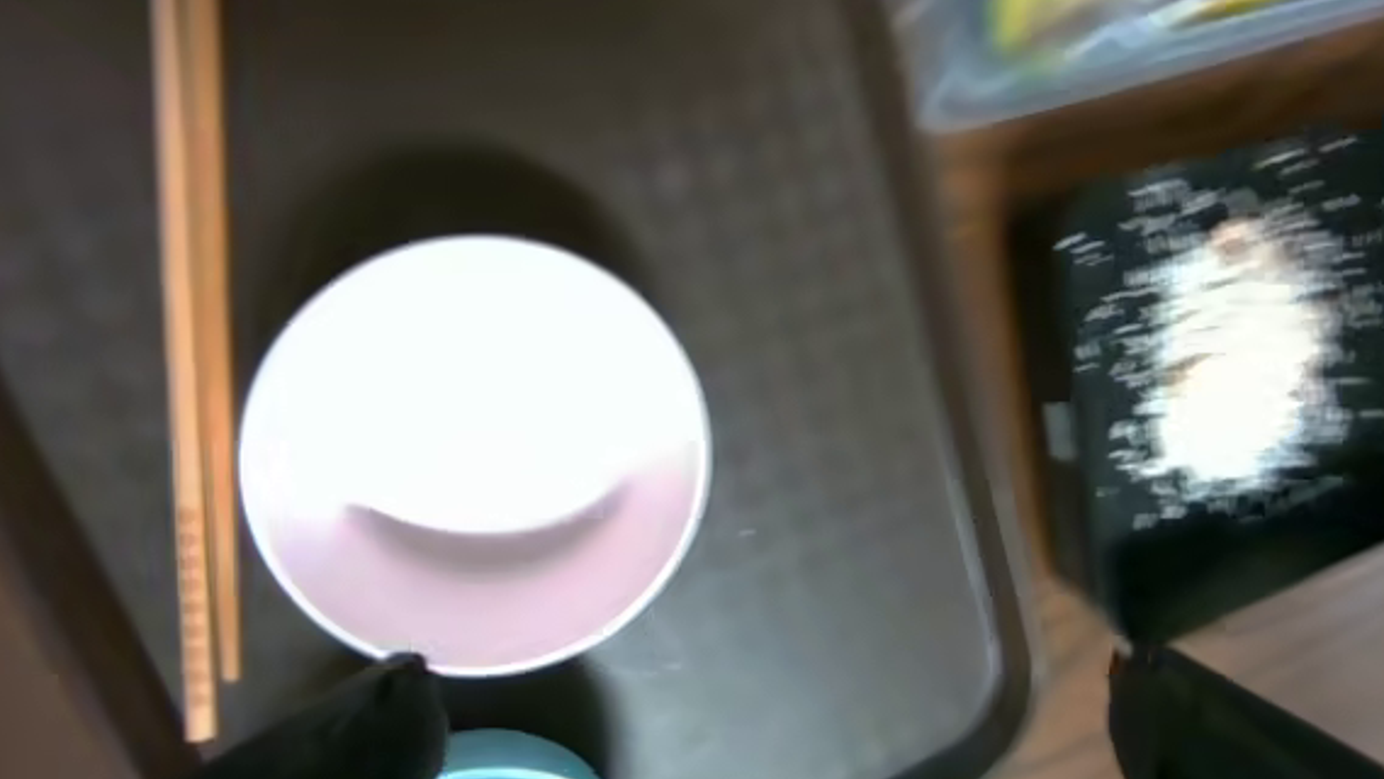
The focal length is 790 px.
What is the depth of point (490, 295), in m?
0.247
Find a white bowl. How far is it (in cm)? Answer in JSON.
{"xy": [473, 451], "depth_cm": 25.3}
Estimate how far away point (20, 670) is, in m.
0.224
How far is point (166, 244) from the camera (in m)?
0.220
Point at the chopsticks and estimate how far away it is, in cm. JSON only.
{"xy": [195, 339], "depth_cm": 22.5}
